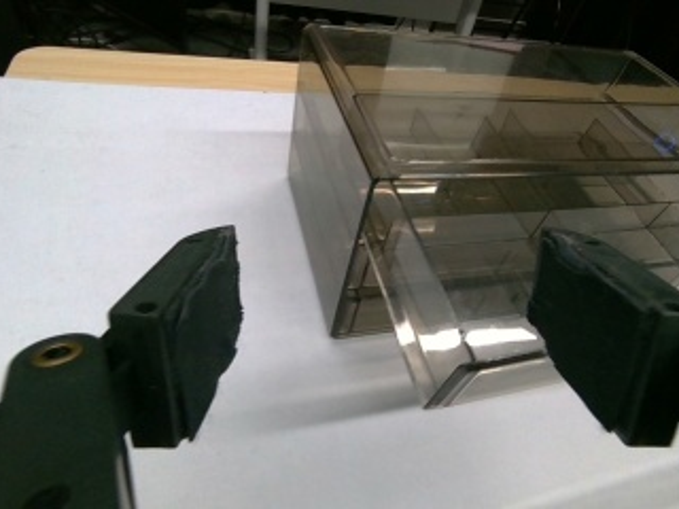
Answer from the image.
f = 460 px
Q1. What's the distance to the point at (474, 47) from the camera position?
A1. 27 centimeters

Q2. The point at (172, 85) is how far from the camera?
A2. 40 centimeters

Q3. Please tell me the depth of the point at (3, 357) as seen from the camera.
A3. 20 centimeters

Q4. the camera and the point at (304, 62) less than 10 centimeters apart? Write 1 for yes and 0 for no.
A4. 0

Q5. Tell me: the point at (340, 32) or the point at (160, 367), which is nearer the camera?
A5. the point at (160, 367)

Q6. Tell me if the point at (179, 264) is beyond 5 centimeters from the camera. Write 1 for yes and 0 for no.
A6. 1

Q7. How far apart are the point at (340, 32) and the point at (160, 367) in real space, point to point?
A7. 22 centimeters

